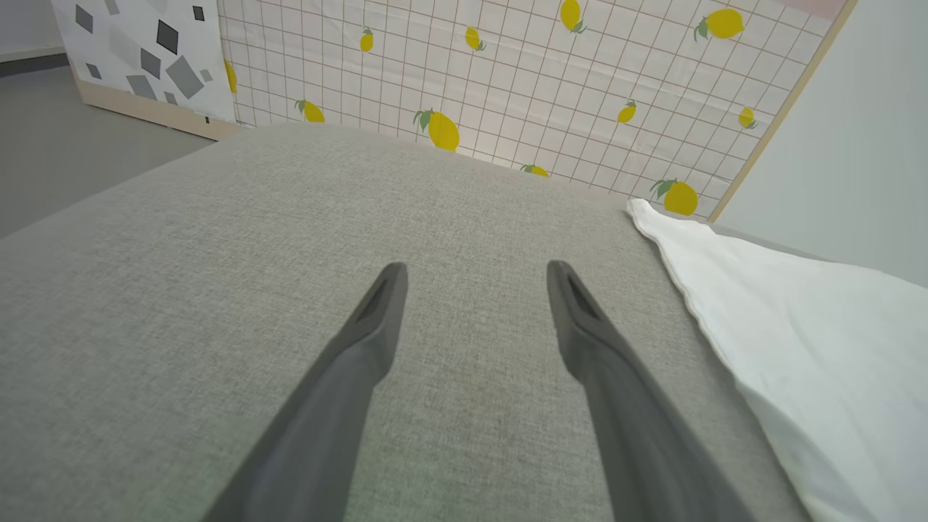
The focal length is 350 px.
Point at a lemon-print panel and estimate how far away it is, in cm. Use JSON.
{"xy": [508, 58], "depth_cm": 73.7}
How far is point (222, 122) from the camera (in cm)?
96.0
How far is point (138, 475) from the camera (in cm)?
10.3
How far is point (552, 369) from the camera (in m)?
0.159
